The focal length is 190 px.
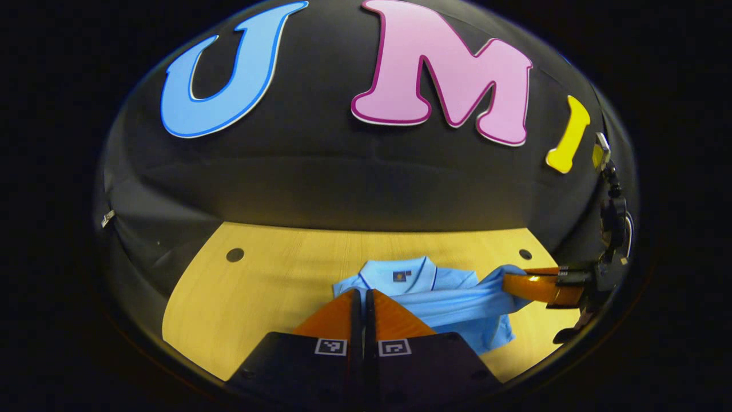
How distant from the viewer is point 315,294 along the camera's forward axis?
323 mm

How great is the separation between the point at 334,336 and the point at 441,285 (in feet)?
1.13

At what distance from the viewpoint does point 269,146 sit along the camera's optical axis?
26.2cm

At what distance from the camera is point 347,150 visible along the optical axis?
0.921 feet

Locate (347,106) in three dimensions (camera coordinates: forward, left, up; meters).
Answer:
(0.222, 0.024, 0.170)

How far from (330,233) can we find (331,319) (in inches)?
15.82

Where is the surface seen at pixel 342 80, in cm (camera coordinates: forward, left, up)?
(19.3, 3.1, 20.7)

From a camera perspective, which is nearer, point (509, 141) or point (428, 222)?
point (509, 141)

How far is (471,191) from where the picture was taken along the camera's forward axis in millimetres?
352

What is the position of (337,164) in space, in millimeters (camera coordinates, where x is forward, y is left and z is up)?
(303, 47, 90)

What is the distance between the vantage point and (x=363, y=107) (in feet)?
0.73

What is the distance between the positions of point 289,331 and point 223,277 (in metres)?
0.22

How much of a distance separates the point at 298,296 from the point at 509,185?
0.55 metres

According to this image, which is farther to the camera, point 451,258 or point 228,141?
point 451,258

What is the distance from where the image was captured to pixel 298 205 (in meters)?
0.39

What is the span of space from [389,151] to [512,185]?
1.057 feet

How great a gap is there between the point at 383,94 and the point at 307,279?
0.41m

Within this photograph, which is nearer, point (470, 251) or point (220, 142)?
point (220, 142)

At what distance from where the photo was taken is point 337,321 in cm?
9.0

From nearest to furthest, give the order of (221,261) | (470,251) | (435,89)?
(435,89)
(221,261)
(470,251)

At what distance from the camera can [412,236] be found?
48.4cm

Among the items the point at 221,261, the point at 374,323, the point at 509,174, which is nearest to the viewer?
the point at 374,323

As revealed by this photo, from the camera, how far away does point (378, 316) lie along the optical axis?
9.8cm
